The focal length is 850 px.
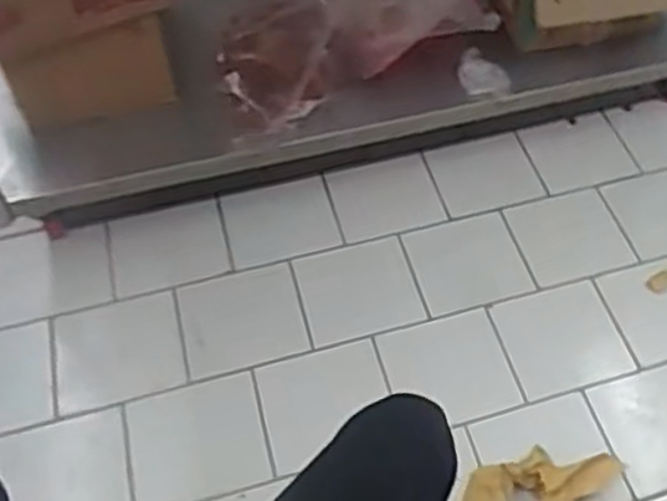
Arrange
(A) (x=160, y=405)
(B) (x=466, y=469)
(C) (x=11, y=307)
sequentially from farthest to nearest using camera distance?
1. (C) (x=11, y=307)
2. (A) (x=160, y=405)
3. (B) (x=466, y=469)

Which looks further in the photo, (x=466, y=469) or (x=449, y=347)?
(x=449, y=347)

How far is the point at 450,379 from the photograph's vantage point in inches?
54.11

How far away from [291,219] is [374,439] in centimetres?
82.5

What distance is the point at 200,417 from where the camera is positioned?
4.484 feet

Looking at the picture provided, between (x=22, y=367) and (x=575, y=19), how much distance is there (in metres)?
1.063

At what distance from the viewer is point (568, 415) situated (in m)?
1.280

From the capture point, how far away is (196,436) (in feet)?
4.466

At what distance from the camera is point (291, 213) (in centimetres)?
156.7

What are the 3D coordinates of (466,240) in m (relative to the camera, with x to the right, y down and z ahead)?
(0.235, -0.017, 1.484)

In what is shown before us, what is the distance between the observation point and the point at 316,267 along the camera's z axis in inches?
58.14

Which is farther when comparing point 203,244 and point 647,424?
point 203,244

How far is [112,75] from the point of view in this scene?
1430 mm

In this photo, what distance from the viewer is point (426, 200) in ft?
5.042

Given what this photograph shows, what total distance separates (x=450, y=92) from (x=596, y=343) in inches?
19.42

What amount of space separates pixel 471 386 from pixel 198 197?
573mm

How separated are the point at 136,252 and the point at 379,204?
1.425ft

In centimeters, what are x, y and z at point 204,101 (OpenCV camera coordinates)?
(-20.8, -24.7, 145.8)

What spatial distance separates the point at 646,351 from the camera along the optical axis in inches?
52.26

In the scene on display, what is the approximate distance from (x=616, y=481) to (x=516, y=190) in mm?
570

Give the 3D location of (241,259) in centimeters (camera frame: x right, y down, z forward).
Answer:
(-15.9, 1.5, 157.0)

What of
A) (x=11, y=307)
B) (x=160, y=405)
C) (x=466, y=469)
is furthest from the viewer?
(x=11, y=307)

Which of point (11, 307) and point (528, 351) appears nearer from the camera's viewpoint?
point (528, 351)
